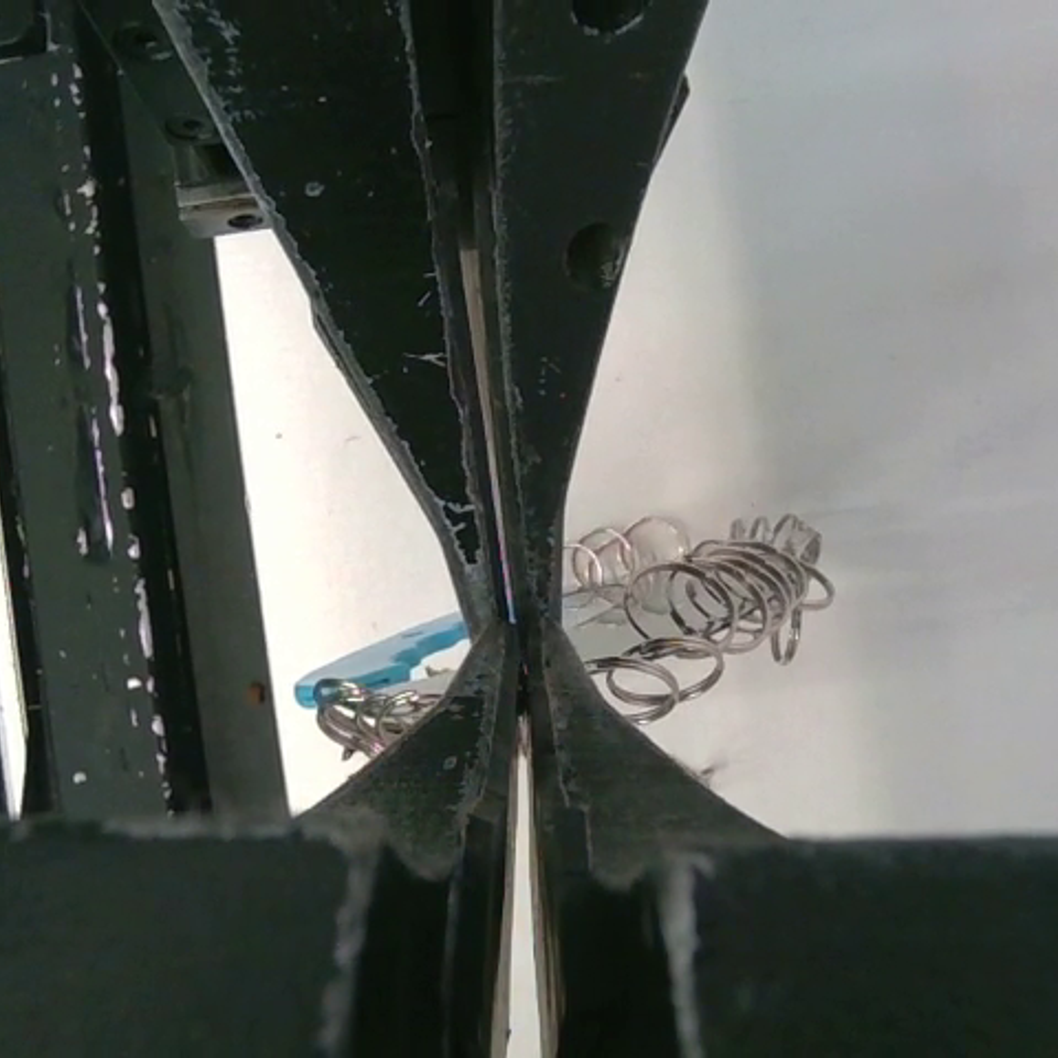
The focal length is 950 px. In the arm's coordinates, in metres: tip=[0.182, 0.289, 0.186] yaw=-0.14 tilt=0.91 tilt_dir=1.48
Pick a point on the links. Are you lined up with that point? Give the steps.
Links: pixel (704, 583)
Where the gripper would land if it went straight down: (556, 590)
Offset right in the picture: about 0.050 m
Offset up in the picture: about 0.002 m
Picture right, in the arm's axes = (cos(yaw), sin(yaw)) = (cos(-0.14), sin(-0.14)) = (0.990, -0.140)
Picture up, in the arm's axes = (-sin(yaw), cos(yaw)) = (0.140, 0.990)
Move = offset right * picture right + offset up * picture up = 0.050 * (0.990, -0.140) + 0.002 * (0.140, 0.990) = (0.050, -0.005) m
New position = tip + move = (0.182, 0.289) + (0.050, -0.005) = (0.232, 0.284) m
Distance to move = sqrt(0.050^2 + (-0.005)^2) = 0.050 m
Lined up (within 0.02 m)? 0.050 >= 0.02, so no
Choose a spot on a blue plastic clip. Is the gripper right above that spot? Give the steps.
Blue plastic clip: pixel (389, 655)
Where the gripper would land if it went straight down: (556, 590)
Offset right in the picture: about -0.056 m
Offset up in the picture: about -0.022 m
Picture right, in the arm's axes = (cos(yaw), sin(yaw)) = (cos(-0.14), sin(-0.14)) = (0.990, -0.140)
Picture up, in the arm's axes = (-sin(yaw), cos(yaw)) = (0.140, 0.990)
Move = offset right * picture right + offset up * picture up = -0.056 * (0.990, -0.140) + (-0.022) * (0.140, 0.990) = (-0.059, -0.014) m
New position = tip + move = (0.182, 0.289) + (-0.059, -0.014) = (0.123, 0.275) m
Distance to move = sqrt((-0.059)^2 + (-0.014)^2) = 0.061 m
Lined up (within 0.02 m)? 0.061 >= 0.02, so no
